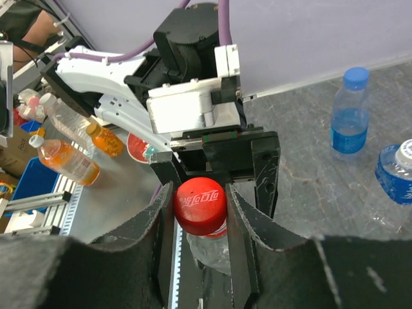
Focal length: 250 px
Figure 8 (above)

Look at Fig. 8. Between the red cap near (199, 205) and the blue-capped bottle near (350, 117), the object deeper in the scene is the blue-capped bottle.
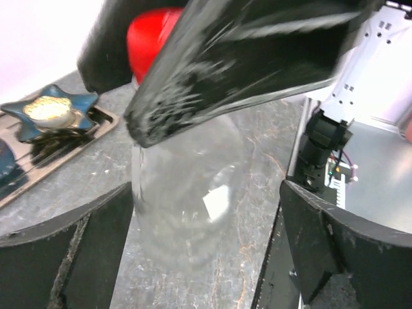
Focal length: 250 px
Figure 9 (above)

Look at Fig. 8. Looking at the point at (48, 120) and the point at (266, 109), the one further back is the point at (48, 120).
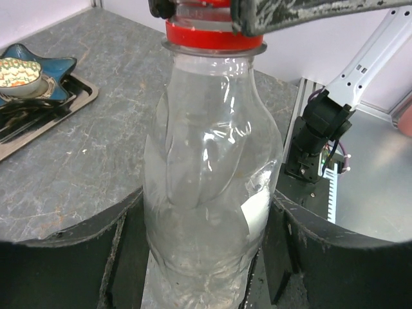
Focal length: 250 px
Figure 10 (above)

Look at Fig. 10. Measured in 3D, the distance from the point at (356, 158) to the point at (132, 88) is 56.4 cm.
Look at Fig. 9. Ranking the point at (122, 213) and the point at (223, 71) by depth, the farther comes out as the point at (122, 213).
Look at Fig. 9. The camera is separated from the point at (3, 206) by 43.9 cm.
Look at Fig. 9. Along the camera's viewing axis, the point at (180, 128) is 7.9 cm out.
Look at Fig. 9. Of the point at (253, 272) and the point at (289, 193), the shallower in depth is the point at (289, 193).
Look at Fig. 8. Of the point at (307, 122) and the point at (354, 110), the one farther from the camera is the point at (307, 122).
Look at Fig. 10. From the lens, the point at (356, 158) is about 60.5 cm away.
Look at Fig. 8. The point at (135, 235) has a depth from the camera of 7.7 cm.
